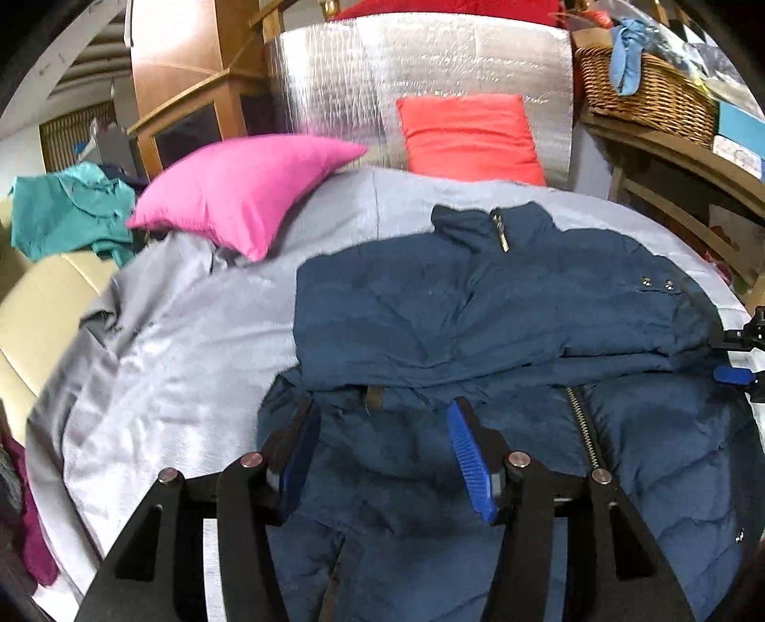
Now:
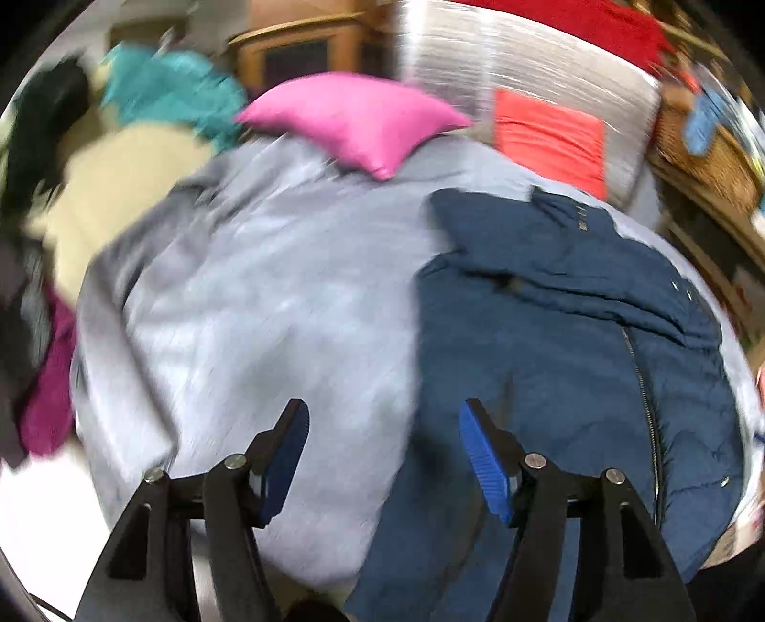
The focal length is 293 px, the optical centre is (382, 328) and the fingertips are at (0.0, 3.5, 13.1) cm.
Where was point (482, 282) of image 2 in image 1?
[337, 398]
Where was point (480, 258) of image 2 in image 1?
[322, 371]
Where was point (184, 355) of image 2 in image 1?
[100, 510]
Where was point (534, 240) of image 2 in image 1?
[407, 309]
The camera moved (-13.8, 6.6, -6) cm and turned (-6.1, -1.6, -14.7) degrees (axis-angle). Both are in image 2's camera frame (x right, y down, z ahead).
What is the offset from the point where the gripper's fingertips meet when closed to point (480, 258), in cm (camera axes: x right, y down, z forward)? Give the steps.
Same point in image 1: (322, 371)
Lens distortion: small
Without the rotation = (322, 371) rotated by (6.1, 1.6, 14.7) degrees = (326, 324)
Shift in x = 326 - 480 = -154 px
Pixels from centre = 326 - 382 = -56 px
Depth = (focal length * move right - pixels from centre * move ahead) / shift = (293 * (-13.8) - (-56) * (-6)) / (-154) = (-4043.4 - 336) / (-154) = -4379.4 / (-154) = 28.4 cm
Right of the camera ≈ 10.1 cm
Down from the camera ≈ -7.2 cm
From the fingertips = (right, down, depth) - fingertips = (10.1, -7.2, 28.4) - (0.0, 3.5, 13.1) = (10.1, -10.7, 15.3) cm
Would the fingertips close on that exact spot? no
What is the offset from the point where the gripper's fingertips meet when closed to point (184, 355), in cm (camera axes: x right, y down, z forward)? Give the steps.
Same point in image 1: (100, 510)
Lens distortion: too large to triangulate
Estimated depth ≈ 23.2 cm
Right of the camera ≈ -18.8 cm
Down from the camera ≈ 2.6 cm
From the fingertips = (right, down, depth) - fingertips = (-18.8, 2.6, 23.2) - (0.0, 3.5, 13.1) = (-18.8, -0.9, 10.1) cm
Would the fingertips close on that exact spot? no
